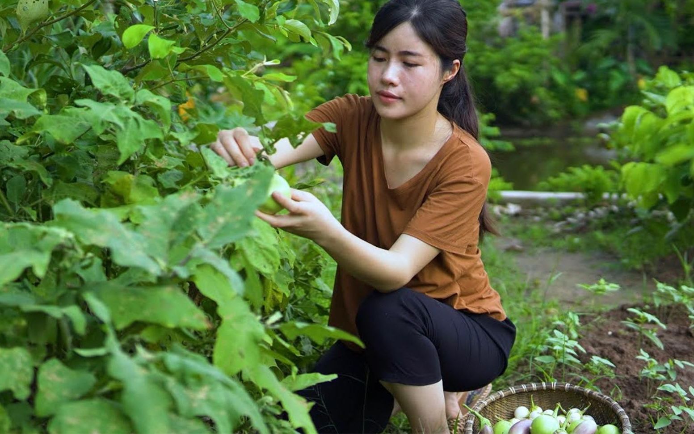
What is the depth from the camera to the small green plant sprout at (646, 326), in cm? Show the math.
Opposite edges: (621, 321), (664, 349)
Actual size across the view ≈ 14.7 cm
Size in pixels = sqrt((664 - 621)^2 + (349 - 321)^2) = 51 px
Focal length ≈ 930 px
Distance = focal length * actual size / size in pixels = 930 * 14.7 / 51 = 268.1 cm
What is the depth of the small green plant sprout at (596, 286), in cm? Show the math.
Opposite edges: (577, 285), (620, 287)
Actual size across the view ≈ 13.3 cm
Size in pixels = sqrt((620 - 577)^2 + (287 - 285)^2) = 43 px
Distance = focal length * actual size / size in pixels = 930 * 13.3 / 43 = 287.7 cm
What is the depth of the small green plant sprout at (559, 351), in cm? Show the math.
Opposite edges: (575, 339), (546, 379)
Actual size across the view ≈ 14.4 cm
Size in pixels = sqrt((575 - 546)^2 + (379 - 339)^2) = 49 px
Distance = focal length * actual size / size in pixels = 930 * 14.4 / 49 = 273.3 cm
